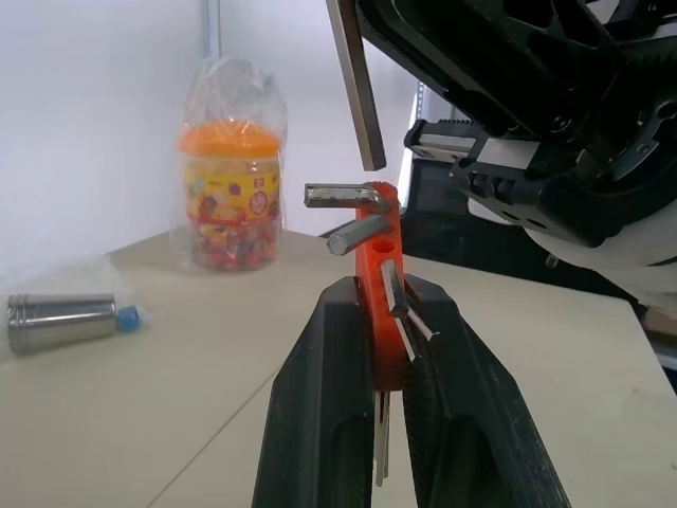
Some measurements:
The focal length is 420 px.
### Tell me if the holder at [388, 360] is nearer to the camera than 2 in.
no

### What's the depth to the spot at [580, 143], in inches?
3.9 in

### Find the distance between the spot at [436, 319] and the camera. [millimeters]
72 mm

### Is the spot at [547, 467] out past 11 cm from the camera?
no

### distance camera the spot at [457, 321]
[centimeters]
7.1 cm

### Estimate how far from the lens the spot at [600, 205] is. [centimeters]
10.5 cm

